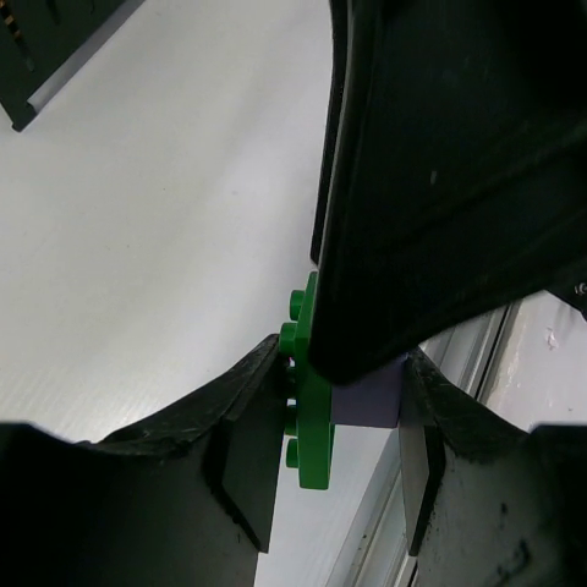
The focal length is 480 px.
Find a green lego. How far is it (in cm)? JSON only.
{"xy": [308, 451], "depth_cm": 13.7}
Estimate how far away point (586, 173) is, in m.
0.087
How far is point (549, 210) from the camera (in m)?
0.091
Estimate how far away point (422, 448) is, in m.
0.082
